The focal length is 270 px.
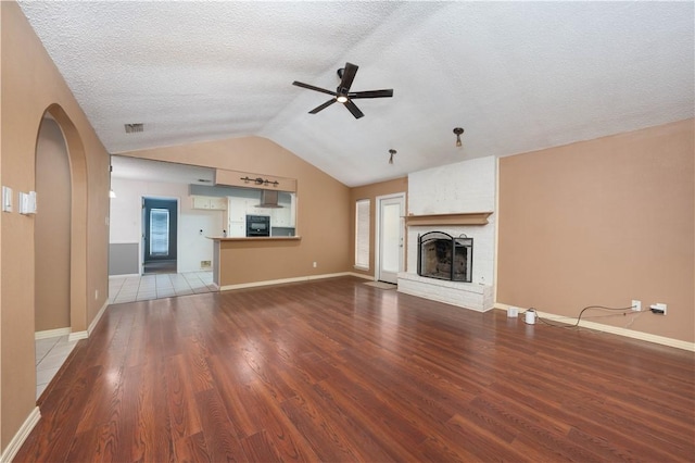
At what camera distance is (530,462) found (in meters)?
1.41

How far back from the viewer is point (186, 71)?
246cm

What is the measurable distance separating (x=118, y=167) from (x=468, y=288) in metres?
7.07

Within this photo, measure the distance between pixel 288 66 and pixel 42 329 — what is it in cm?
384

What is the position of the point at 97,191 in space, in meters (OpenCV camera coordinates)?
(-3.15, -0.50, 3.37)

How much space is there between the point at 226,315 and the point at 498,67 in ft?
14.6

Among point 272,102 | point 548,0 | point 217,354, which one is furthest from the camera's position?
point 272,102

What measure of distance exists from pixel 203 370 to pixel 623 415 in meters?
3.13

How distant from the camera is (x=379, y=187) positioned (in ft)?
21.3

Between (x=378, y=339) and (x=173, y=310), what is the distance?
3088mm

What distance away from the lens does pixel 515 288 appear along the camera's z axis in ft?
13.5

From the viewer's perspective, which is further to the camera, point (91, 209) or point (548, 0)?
point (91, 209)

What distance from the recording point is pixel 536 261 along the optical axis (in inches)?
153

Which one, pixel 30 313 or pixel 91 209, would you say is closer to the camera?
pixel 30 313

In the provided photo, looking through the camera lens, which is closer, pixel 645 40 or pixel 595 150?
pixel 645 40

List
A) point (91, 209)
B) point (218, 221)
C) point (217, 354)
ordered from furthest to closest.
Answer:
point (218, 221), point (91, 209), point (217, 354)

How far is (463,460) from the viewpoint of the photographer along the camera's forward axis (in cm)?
142

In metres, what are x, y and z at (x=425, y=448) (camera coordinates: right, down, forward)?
(0.43, 1.21, 1.50)

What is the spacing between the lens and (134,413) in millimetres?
1735

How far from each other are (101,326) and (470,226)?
548 cm

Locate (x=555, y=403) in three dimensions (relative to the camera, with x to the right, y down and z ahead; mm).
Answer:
(1484, 1228, 1907)

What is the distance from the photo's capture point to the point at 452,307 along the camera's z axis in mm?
4355

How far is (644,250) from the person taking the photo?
3.05 meters
